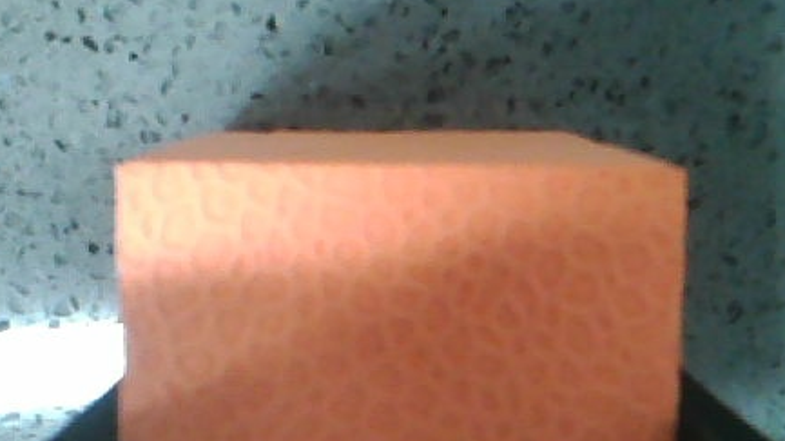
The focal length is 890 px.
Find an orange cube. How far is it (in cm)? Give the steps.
Pixel: (401, 385)
Edges: (122, 382), (678, 382)
Span in pixels = 678 - 122 = 556 px
Physical span: about 5.8 cm
Distance = focal length * physical span / span in pixels = 890 * 5.8 / 556 = 9.3 cm
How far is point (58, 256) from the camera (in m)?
0.15
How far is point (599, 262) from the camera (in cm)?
9.3
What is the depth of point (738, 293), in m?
0.16
